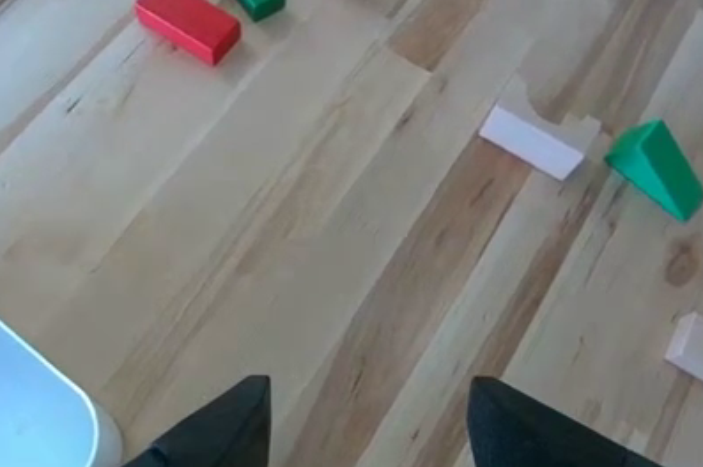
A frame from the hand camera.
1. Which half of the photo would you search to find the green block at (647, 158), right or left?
Right.
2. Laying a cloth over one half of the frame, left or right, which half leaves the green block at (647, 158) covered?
Right.
